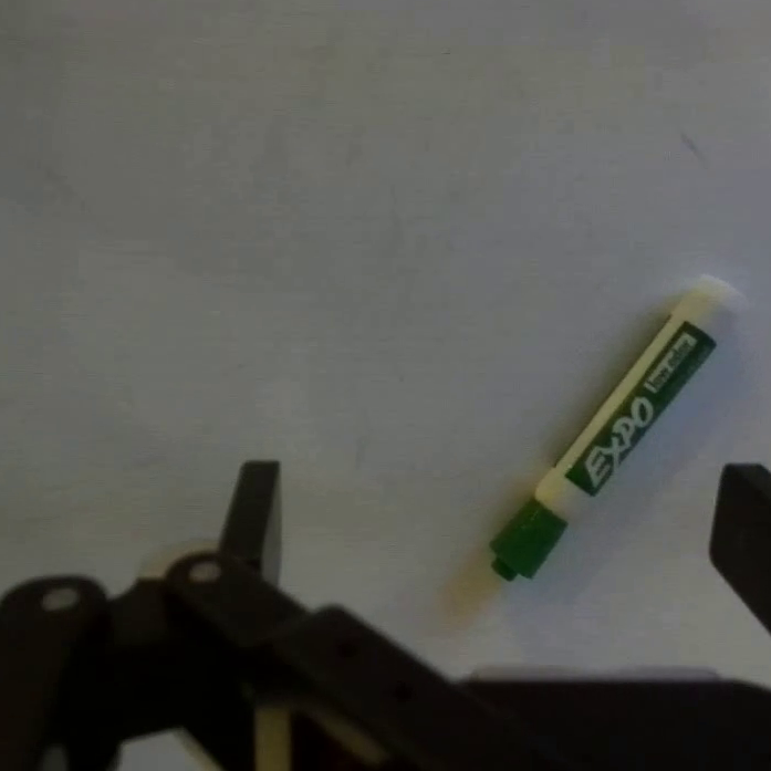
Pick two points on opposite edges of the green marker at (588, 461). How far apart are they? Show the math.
Physical span ≈ 12.8 cm
Endpoints: (501, 574), (727, 285)
Span in the image = √((727 - 501)² + (574 - 285)²) = 367 px
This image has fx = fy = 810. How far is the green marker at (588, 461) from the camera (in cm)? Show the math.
Depth = focal length × physical span / span in the image = 810 × 12.8 / 367 = 28.3 cm
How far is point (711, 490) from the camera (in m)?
0.29
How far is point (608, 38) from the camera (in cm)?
26.7
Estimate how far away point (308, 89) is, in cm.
26.7
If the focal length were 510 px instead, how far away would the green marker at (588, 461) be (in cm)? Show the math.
Depth = focal length × physical span / span in the image = 510 × 12.8 / 367 = 17.8 cm
